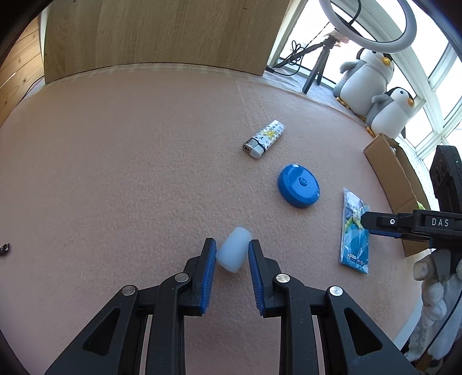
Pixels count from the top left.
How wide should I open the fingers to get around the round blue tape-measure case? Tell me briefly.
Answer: Maybe 4.9 centimetres.
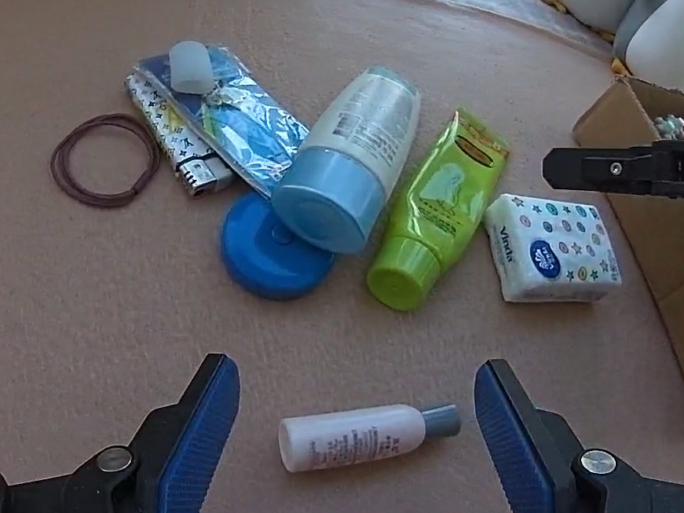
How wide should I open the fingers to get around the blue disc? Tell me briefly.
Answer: Maybe 3.1 centimetres.
